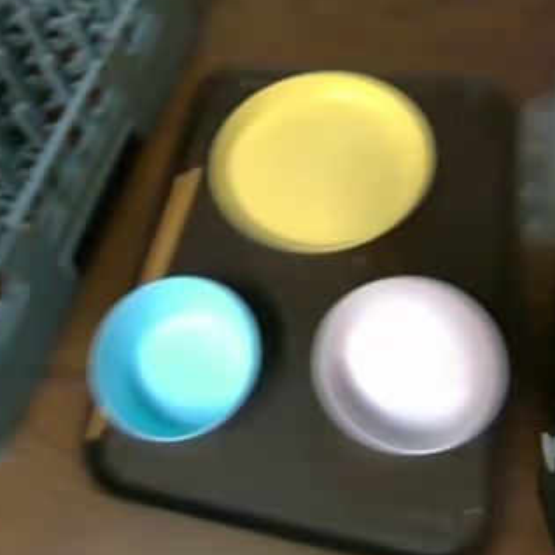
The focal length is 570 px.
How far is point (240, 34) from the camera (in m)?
0.60
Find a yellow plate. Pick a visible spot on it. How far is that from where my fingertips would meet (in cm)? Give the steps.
Where the fingertips would meet: at (247, 479), depth ≈ 9.5 cm
Yellow plate: at (321, 147), depth ≈ 51.0 cm
Ahead = object depth - fingertip depth = 51.0 - 9.5 = 41.5 cm
Right of the fingertips ≈ 6.5 cm
Down from the fingertips ≈ -14.5 cm
Total distance = √(ahead² + right² + down²) = √(41.5² + 6.5² + (-14.5)²) = 44.4 cm
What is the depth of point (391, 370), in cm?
41.5
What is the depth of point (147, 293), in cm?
42.9
